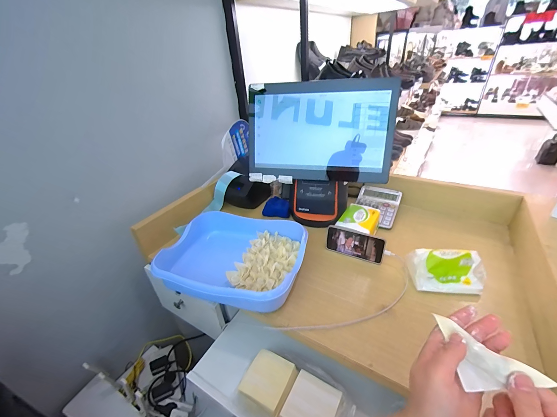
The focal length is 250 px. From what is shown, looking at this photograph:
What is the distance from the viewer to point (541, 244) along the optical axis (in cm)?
51.9

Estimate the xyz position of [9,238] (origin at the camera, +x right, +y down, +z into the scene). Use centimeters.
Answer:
(-62.8, 7.1, 58.3)

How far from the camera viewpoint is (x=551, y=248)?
1.663 feet

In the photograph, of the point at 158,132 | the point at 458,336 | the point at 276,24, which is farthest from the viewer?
the point at 276,24

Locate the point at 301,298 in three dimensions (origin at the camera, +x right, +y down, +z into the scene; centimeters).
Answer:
(5.3, 20.5, 56.9)

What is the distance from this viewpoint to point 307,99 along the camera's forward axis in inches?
27.85

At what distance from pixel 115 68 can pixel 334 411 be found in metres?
0.730

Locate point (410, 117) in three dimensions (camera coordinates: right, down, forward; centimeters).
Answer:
(118.8, -82.1, 223.7)

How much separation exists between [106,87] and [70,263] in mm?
558

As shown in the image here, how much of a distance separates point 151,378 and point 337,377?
2.137 feet

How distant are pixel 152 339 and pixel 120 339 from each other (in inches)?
4.53

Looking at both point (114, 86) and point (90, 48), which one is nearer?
point (90, 48)

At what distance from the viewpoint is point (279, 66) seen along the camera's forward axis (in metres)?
1.102

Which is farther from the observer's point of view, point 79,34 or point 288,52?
point 288,52

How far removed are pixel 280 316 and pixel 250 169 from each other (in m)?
0.407

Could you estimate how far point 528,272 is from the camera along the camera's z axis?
0.535 m

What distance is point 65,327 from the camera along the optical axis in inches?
30.07

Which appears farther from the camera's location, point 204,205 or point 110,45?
point 204,205

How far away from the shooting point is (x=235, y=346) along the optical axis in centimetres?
60.7

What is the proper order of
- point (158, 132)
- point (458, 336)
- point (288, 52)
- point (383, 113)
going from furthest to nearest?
point (288, 52) → point (158, 132) → point (383, 113) → point (458, 336)

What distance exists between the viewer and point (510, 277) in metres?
0.568

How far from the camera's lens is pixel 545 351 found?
413 mm

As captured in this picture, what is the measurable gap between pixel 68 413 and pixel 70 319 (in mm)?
259
